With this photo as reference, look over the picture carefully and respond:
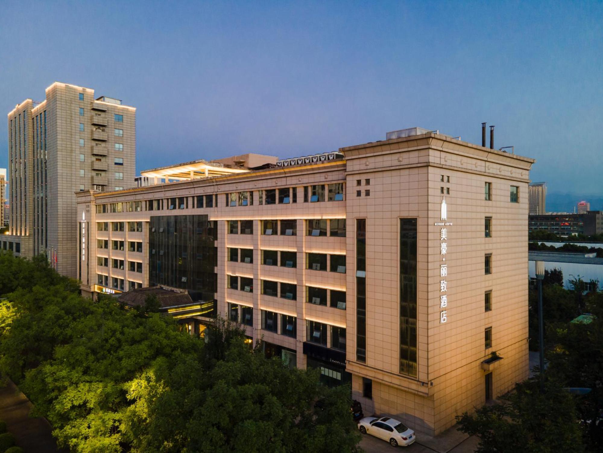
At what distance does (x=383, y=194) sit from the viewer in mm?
28375

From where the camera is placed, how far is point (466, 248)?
1156 inches

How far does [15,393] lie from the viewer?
35750mm

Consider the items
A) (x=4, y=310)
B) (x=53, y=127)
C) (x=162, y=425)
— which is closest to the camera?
(x=162, y=425)

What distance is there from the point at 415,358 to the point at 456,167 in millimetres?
14063

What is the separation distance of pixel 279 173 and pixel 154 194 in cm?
2510

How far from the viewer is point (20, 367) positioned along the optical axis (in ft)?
89.7

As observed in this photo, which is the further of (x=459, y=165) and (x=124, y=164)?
(x=124, y=164)

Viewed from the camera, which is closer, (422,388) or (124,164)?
(422,388)

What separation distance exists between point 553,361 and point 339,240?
1679 cm

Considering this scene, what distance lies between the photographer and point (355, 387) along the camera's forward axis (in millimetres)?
30391

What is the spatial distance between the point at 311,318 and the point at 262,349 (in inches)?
392

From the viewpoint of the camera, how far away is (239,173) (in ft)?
133

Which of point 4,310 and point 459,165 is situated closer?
point 459,165

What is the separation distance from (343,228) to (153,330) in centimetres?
1661

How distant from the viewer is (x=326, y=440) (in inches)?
595

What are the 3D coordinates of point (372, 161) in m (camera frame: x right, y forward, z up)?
(5.42, 28.84, 4.92)

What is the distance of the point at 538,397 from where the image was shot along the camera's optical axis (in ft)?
57.8

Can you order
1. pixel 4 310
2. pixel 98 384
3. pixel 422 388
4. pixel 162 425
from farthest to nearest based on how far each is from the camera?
pixel 4 310 → pixel 422 388 → pixel 98 384 → pixel 162 425

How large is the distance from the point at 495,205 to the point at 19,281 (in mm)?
55593

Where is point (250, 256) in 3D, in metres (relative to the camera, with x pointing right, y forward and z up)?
(-5.49, 41.22, -3.23)

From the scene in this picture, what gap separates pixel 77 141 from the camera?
72625mm

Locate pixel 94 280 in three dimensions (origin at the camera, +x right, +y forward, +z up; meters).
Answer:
(-36.78, 67.38, -9.51)
